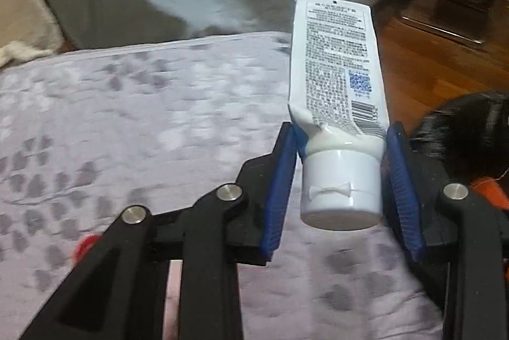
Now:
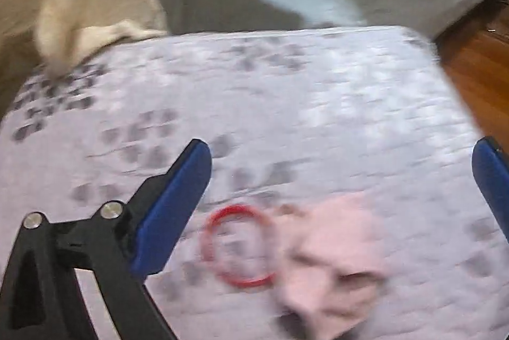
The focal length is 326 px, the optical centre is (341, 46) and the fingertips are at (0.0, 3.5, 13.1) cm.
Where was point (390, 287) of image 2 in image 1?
[243, 318]
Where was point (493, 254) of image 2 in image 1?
[353, 288]
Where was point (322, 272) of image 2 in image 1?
[168, 304]
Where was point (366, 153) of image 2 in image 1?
[219, 177]
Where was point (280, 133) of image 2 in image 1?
[140, 158]
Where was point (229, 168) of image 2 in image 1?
[94, 196]
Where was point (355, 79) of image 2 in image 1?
[218, 95]
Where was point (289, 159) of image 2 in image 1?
[146, 185]
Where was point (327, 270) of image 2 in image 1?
[172, 302]
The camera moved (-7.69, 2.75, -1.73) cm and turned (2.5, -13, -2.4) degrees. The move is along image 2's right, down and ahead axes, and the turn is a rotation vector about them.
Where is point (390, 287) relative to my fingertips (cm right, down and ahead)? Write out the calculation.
Match in image 1: (243, 318)
Lens distortion: too large to triangulate
Depth by eye ≈ 18.8 cm
Right of the camera ≈ 3.6 cm
Down from the camera ≈ 17.5 cm
From the fingertips = (right, down, depth) - fingertips = (3.6, 17.5, 18.8) - (0.0, 3.5, 13.1) = (3.6, 14.0, 5.7) cm
Between the fingers? no
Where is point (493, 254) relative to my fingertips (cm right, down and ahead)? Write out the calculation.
Match in image 1: (353, 288)
Lens distortion: too large to triangulate
Depth by eye ≈ 20.3 cm
Right of the camera ≈ 12.3 cm
Down from the camera ≈ 16.8 cm
From the fingertips = (right, down, depth) - fingertips = (12.3, 16.8, 20.3) - (0.0, 3.5, 13.1) = (12.3, 13.3, 7.2) cm
Between the fingers? no
